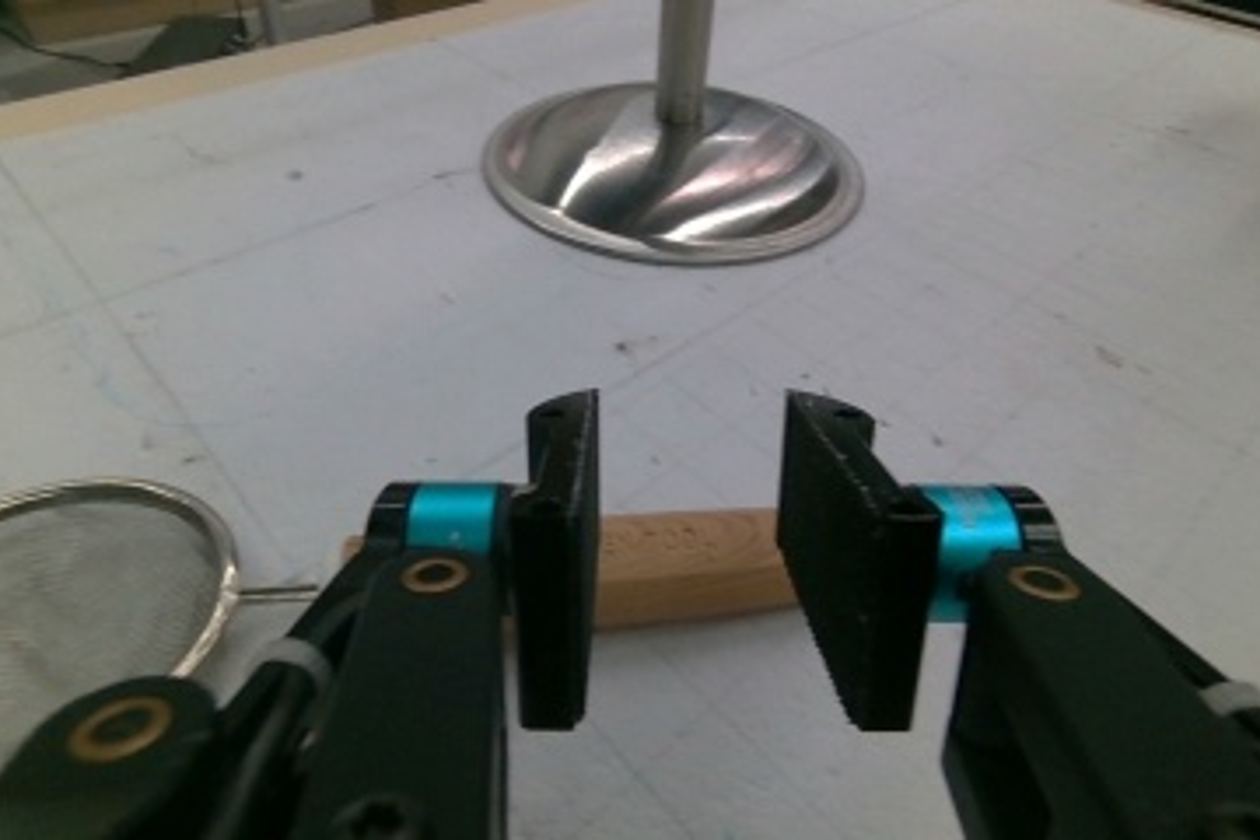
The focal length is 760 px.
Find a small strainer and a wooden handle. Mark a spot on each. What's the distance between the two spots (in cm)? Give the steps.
Small strainer: at (61, 593), depth ≈ 15.4 cm
Wooden handle: at (687, 565), depth ≈ 14.8 cm
Difference across the image ≈ 12.8 cm
Depth difference = 15.4 − 14.8 = 0.6 cm
Distance = √(difference across the image² + depth difference²) = √(12.8² + 0.6²) = 12.8 cm
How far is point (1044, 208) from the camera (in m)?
0.294
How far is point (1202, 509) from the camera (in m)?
0.188
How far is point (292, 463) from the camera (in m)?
0.182
